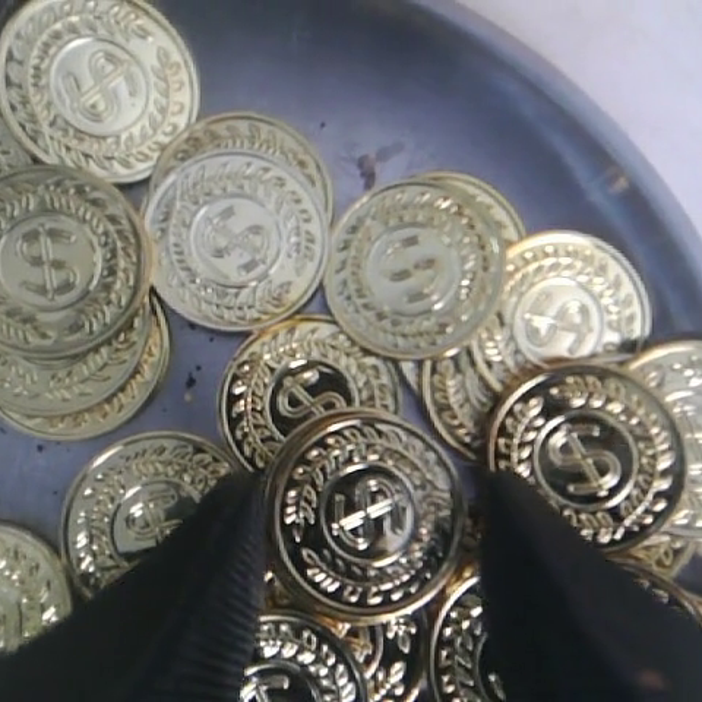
distance from fingertips to the plate located at (344, 88)? Give it in mm.
Answer:
81 mm
